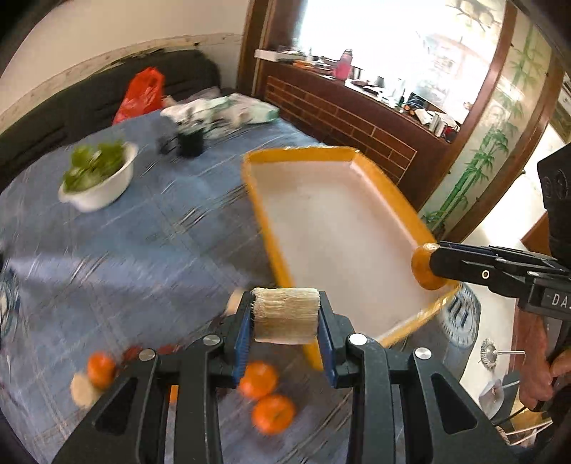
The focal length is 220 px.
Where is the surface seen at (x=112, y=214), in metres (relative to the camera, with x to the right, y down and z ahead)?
(-0.259, -0.039, 0.254)

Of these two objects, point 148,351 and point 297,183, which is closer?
point 148,351

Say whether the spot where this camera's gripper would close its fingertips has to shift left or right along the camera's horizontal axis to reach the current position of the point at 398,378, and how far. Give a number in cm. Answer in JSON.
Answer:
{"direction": "right", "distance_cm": 4.2}

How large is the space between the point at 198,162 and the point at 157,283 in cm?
23.6

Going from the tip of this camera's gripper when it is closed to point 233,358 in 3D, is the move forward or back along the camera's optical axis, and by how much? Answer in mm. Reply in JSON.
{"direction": "back", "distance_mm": 60}

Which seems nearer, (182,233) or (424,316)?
(424,316)

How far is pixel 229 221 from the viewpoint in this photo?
0.292m

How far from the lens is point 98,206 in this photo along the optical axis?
0.244 m

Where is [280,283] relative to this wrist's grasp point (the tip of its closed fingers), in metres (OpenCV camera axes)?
(-0.004, 0.012, 0.103)

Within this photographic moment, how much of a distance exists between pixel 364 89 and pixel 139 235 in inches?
42.01

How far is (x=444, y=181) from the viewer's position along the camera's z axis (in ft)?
2.608

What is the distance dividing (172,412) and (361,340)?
0.647 ft

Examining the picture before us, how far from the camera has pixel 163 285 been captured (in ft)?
0.714

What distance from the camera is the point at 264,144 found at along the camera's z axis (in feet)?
1.359

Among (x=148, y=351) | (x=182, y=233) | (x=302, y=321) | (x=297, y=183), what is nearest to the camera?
(x=148, y=351)

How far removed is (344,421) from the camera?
160mm

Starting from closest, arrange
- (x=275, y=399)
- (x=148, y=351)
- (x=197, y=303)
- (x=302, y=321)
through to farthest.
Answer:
(x=148, y=351)
(x=302, y=321)
(x=275, y=399)
(x=197, y=303)

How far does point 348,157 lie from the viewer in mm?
399

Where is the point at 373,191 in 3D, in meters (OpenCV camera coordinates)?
(0.165, -0.090, 0.377)

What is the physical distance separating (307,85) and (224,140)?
2.556ft

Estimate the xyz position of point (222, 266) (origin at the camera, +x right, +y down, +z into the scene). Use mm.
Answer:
(-68, 29, 231)

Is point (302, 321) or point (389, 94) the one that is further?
point (389, 94)

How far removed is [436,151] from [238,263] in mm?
862

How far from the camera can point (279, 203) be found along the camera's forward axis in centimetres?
32.1

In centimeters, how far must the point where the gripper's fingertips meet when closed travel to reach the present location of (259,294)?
2.7

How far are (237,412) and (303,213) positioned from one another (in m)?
0.268

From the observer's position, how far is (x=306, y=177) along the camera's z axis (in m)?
0.366
